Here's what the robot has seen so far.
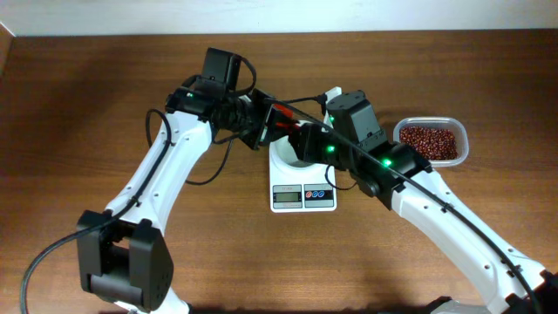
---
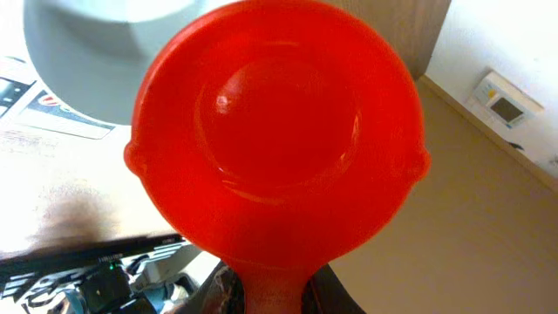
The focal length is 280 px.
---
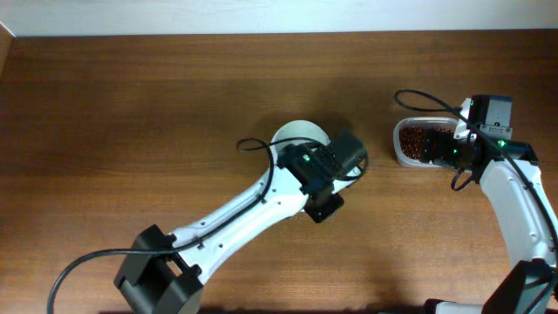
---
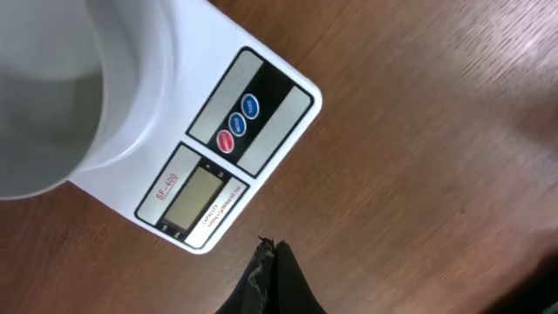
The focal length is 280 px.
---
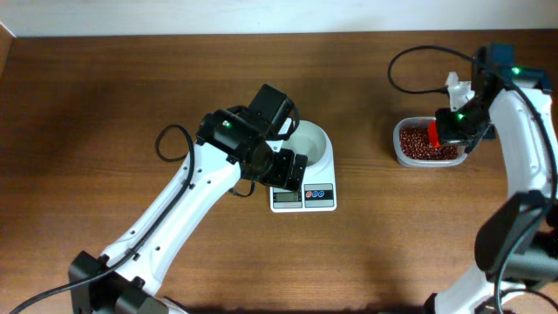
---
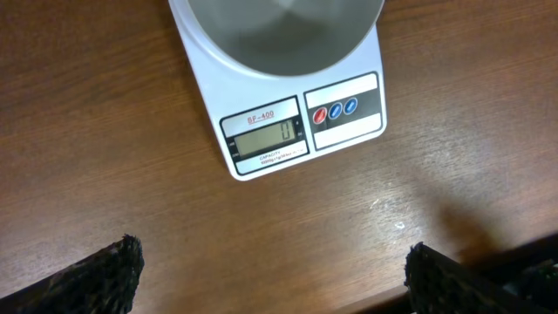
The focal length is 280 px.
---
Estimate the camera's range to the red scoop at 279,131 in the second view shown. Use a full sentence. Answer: The red scoop at 279,131 in the second view shown has a depth from the camera of 9.5 cm.
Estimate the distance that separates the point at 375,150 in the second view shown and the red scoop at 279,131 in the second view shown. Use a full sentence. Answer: The distance separating the point at 375,150 in the second view shown and the red scoop at 279,131 in the second view shown is roughly 3.2 cm.
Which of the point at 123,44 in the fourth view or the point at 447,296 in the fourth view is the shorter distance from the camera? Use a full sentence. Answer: The point at 123,44 in the fourth view and the point at 447,296 in the fourth view differ in depth, and the closer of them is the point at 123,44 in the fourth view.
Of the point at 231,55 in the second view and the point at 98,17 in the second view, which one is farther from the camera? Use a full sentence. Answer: Seen from the camera, of the point at 98,17 in the second view and the point at 231,55 in the second view the further one is the point at 98,17 in the second view.
